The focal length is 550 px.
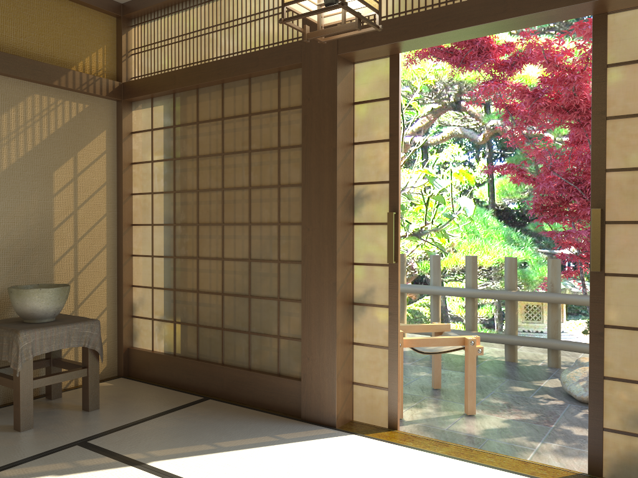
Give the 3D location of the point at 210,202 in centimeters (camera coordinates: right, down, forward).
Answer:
(-79, -26, 401)

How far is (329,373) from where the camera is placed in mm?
3329

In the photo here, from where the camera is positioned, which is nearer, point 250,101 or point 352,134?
point 352,134

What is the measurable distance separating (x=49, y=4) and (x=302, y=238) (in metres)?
2.57

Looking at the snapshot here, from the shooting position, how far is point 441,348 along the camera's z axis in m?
4.01

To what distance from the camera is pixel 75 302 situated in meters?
4.19

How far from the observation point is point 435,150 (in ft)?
29.7

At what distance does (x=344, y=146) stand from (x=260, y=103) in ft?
2.48

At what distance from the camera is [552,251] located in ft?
27.9

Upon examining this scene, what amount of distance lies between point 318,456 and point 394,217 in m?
1.40

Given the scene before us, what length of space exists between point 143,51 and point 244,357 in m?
2.54

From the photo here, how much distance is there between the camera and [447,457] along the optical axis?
287 cm

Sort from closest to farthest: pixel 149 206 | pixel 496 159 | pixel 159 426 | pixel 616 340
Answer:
pixel 616 340, pixel 159 426, pixel 149 206, pixel 496 159

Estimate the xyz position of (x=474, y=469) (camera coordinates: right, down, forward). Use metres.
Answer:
(0.77, 1.14, 2.72)

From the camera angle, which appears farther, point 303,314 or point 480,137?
point 480,137

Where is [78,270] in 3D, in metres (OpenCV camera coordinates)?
(-1.83, 0.24, 4.21)

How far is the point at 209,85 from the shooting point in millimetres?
3973

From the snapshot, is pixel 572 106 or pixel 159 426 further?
pixel 572 106

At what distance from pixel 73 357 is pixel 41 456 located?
139 cm

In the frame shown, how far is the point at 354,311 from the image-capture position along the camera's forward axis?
346cm

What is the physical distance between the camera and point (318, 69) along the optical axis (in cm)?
335

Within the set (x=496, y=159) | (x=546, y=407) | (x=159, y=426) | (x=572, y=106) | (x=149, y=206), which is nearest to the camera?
(x=159, y=426)

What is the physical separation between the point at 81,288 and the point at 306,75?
2.38 m
